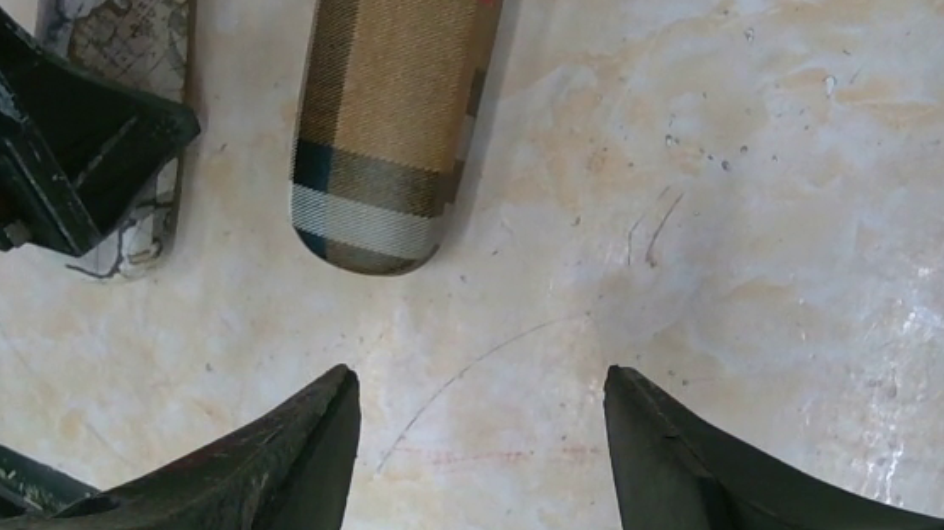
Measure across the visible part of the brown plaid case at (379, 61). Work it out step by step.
Physical size ≈ 6.1 cm
Edges: (312, 48), (483, 83)
Size in the image = √((483 - 312)² + (83 - 48)²) = 175 px
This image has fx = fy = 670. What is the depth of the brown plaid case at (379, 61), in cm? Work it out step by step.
Distance = focal length × physical size / size in the image = 670 × 6.1 / 175 = 23.4 cm
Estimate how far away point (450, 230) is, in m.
0.261
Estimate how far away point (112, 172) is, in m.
0.250
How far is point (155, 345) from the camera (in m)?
0.322
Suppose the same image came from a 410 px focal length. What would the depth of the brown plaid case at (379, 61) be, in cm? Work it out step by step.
Distance = focal length × physical size / size in the image = 410 × 6.1 / 175 = 14.3 cm
